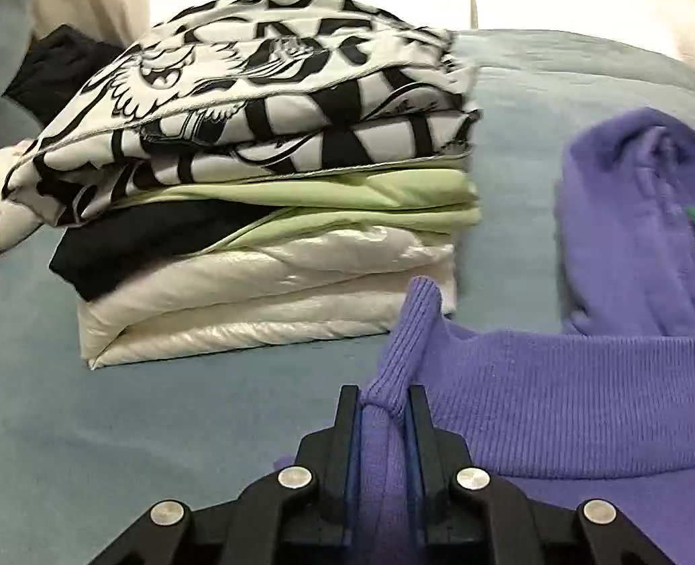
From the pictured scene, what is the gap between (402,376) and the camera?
0.116 m

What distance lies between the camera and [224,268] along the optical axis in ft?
0.729

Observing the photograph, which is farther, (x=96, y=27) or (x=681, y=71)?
(x=96, y=27)

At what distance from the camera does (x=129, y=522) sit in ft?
0.570

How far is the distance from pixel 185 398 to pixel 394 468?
0.180 metres

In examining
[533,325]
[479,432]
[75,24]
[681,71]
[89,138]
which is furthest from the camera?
[75,24]

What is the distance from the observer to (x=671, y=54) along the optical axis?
0.774 meters

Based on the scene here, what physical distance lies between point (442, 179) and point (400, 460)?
15.0 centimetres

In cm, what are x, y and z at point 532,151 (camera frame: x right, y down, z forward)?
(19.2, -14.0, 39.0)

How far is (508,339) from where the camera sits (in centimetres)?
14.9

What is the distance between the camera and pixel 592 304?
21.5cm

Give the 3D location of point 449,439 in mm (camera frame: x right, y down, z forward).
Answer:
(23, 36, 89)

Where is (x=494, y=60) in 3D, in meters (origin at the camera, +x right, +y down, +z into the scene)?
(0.265, -0.414, 0.654)

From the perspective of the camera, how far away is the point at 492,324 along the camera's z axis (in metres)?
0.245

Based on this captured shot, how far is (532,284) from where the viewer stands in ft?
0.858

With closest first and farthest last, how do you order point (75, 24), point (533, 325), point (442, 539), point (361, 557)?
point (442, 539), point (361, 557), point (533, 325), point (75, 24)

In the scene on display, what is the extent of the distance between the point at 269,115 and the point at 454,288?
151 millimetres

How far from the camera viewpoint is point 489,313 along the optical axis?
251 millimetres

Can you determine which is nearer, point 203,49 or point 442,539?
point 442,539

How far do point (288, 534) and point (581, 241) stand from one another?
0.267m

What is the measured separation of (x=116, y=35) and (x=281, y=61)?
1135 mm

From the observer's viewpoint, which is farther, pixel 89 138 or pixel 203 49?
pixel 203 49

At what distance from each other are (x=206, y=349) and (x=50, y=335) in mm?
179
